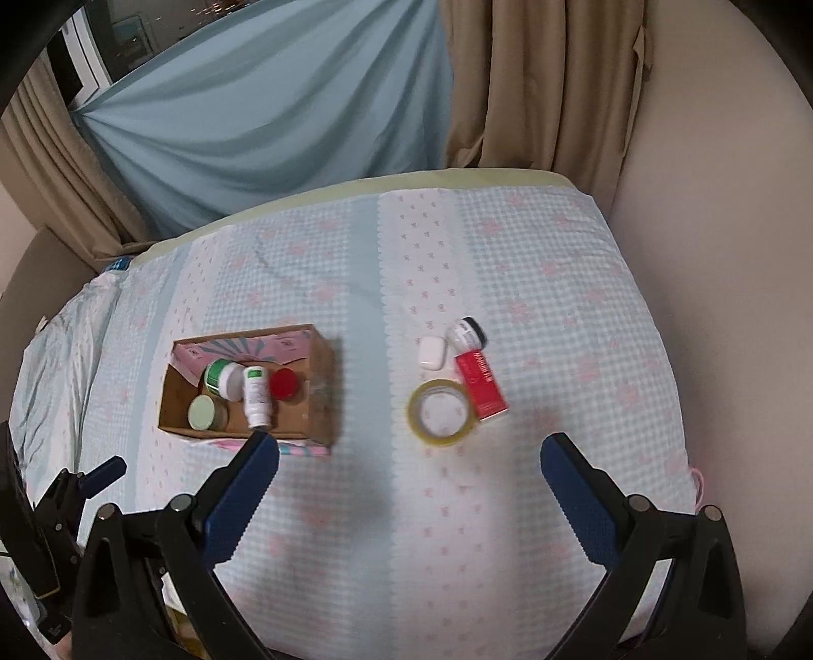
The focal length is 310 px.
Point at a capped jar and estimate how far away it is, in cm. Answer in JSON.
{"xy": [284, 385], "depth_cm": 47.4}
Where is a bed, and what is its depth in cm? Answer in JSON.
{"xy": [534, 508], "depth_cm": 37.6}
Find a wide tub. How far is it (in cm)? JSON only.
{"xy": [223, 380], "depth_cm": 46.3}
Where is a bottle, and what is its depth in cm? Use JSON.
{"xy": [256, 396], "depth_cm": 46.8}
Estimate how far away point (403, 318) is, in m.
0.541
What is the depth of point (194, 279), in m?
0.679
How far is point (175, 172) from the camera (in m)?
0.764
